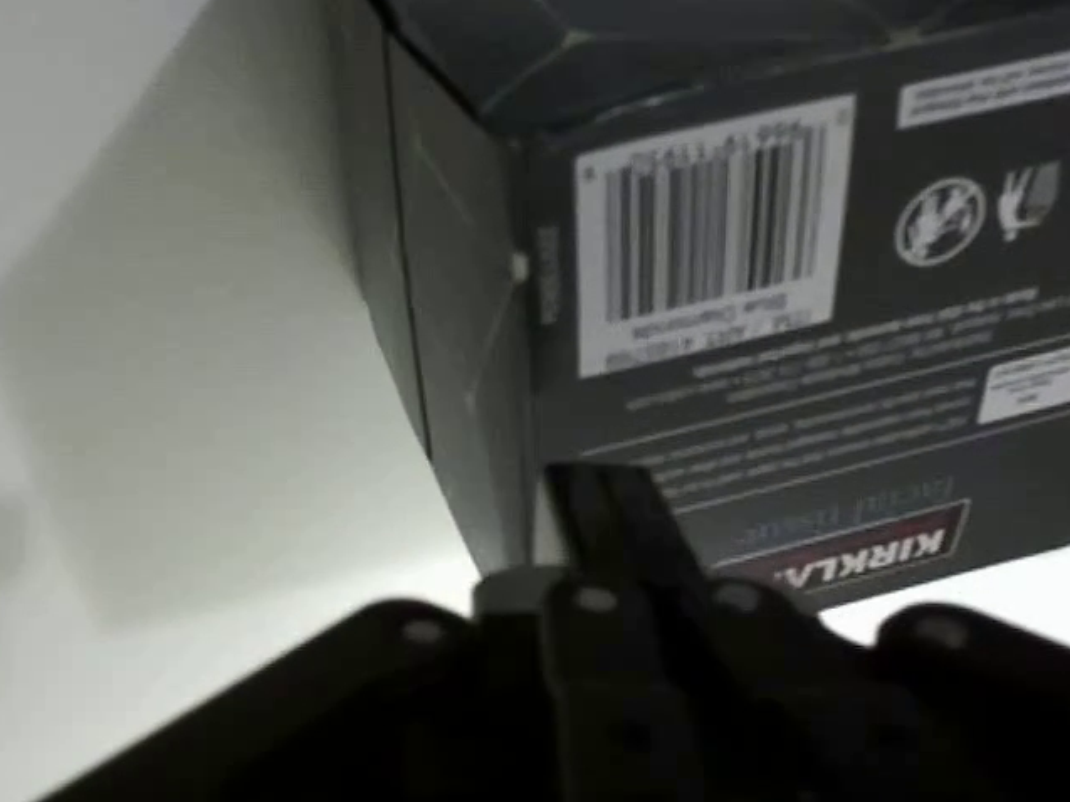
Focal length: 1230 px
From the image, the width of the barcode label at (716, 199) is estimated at 1.6 in.
